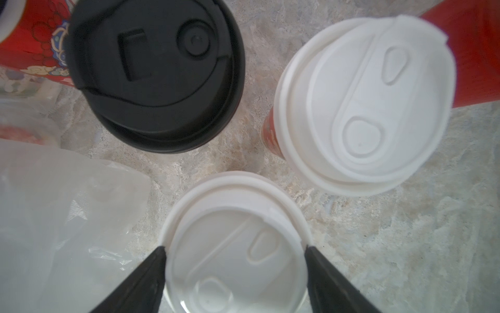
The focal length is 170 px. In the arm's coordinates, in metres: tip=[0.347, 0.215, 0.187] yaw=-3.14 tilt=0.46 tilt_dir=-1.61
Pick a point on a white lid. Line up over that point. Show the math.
White lid: at (237, 268)
Spot straight below the gripper: (240, 256)
Gap right in the image ≈ -0.001 m
Gap up in the image ≈ -0.001 m
Image right, in the arm's axes = (cos(yaw), sin(yaw)) = (cos(-3.14), sin(-3.14)) = (-1.000, -0.002)
Image up, in the arm's axes = (-sin(yaw), cos(yaw)) = (0.002, -1.000)
Move = gap right × image right + gap up × image up = -0.001 × (-1.000, -0.002) + (-0.001) × (0.002, -1.000) = (0.001, 0.001) m
Target = tip + move = (0.347, 0.215) + (0.001, 0.001) = (0.348, 0.216) m
Distance to move = √(0.001² + 0.001²) = 0.001 m
Lined up before moving (within 0.02 m)? 0.001 < 0.02, so yes
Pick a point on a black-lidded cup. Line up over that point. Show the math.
Black-lidded cup: at (155, 56)
Spot straight below the gripper: (240, 256)
Gap right in the image ≈ -0.043 m
Gap up in the image ≈ 0.097 m
Image right, in the arm's axes = (cos(yaw), sin(yaw)) = (cos(-3.14), sin(-3.14)) = (-1.000, -0.002)
Image up, in the arm's axes = (-sin(yaw), cos(yaw)) = (0.002, -1.000)
Move = gap right × image right + gap up × image up = -0.043 × (-1.000, -0.002) + 0.097 × (0.002, -1.000) = (0.043, -0.097) m
Target = tip + move = (0.347, 0.215) + (0.043, -0.097) = (0.390, 0.118) m
Distance to move = √(0.043² + (-0.097)²) = 0.106 m
Lined up before moving (within 0.02 m)? 0.106 ≥ 0.02, so no
